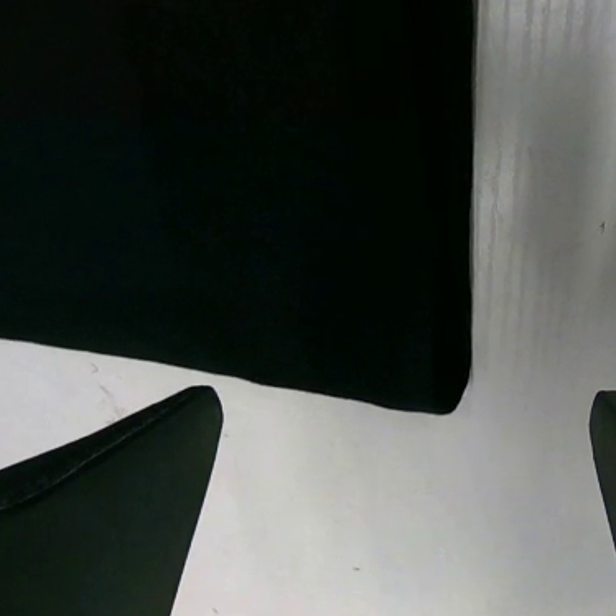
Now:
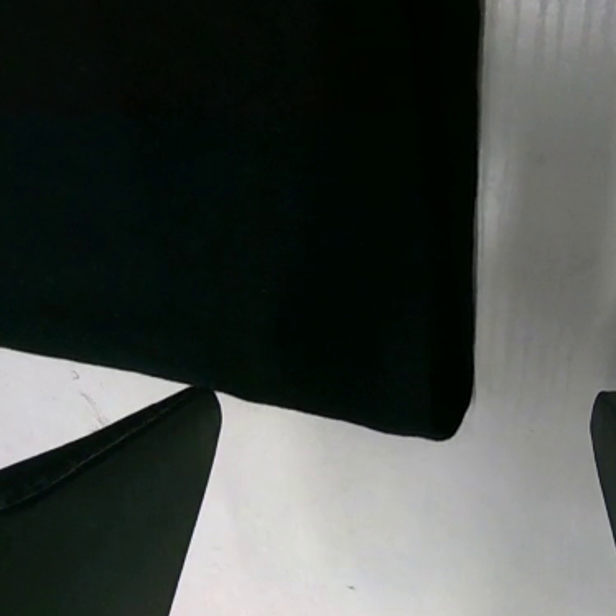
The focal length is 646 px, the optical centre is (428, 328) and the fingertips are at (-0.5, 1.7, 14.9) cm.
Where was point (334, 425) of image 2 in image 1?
[342, 404]
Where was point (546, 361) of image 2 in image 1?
[537, 340]
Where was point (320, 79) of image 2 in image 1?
[331, 84]
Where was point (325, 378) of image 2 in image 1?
[333, 359]
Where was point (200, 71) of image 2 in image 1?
[221, 78]
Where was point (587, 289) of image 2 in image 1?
[573, 272]
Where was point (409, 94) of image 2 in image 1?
[411, 96]
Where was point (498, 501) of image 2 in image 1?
[496, 477]
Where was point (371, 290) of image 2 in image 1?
[376, 275]
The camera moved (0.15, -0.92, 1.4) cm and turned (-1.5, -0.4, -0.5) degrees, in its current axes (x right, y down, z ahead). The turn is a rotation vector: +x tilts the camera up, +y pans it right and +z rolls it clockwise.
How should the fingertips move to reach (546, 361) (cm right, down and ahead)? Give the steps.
Match in image 1: (537, 340)
Lens distortion: small
Corrected for the turn = (537, 340) rotated by (1.5, 0.4, 0.5) degrees = (542, 324)
Disparity in y = 324 - 361 = -37 px
Pixels from centre = 324 - 328 = -4 px
Depth = (focal length * move down - pixels from centre * move ahead) / disparity = (646 * (-0.92) - (-4) * 1.4) / (-37) = (-594.32 - (-5.6)) / (-37) = -588.72 / (-37) = 15.9 cm
Right of the camera = (x - centre x) * depth / focal length = (546 - 428) * 15.9 / 646 = 2.9 cm
Down from the camera = (y - centre y) * depth / focal length = (361 - 328) * 15.9 / 646 = 0.8 cm
From the fingertips = (right, down, depth) - fingertips = (2.9, 0.8, 15.9) - (-0.5, 1.7, 14.9) = (3.4, -0.9, 1.0) cm
Between the fingers? maybe
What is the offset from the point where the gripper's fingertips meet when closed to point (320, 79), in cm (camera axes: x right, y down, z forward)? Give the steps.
Match in image 1: (331, 84)
Lens distortion: small
Corrected for the turn = (331, 84) rotated by (1.5, 0.4, 0.5) degrees = (337, 64)
Disparity in x = 337 - 320 = 17 px
Pixels from centre = 337 - 428 = -91 px
Depth = (focal length * move right - pixels from centre * move ahead) / disparity = (646 * 0.15 - (-91) * 1.4) / 17 = (96.9 - (-127.4)) / 17 = 224.3 / 17 = 13.2 cm
Right of the camera = (x - centre x) * depth / focal length = (320 - 428) * 13.2 / 646 = -2.2 cm
Down from the camera = (y - centre y) * depth / focal length = (79 - 328) * 13.2 / 646 = -5.1 cm
From the fingertips = (right, down, depth) - fingertips = (-2.2, -5.1, 13.2) - (-0.5, 1.7, 14.9) = (-1.7, -6.8, -1.7) cm
Between the fingers? no
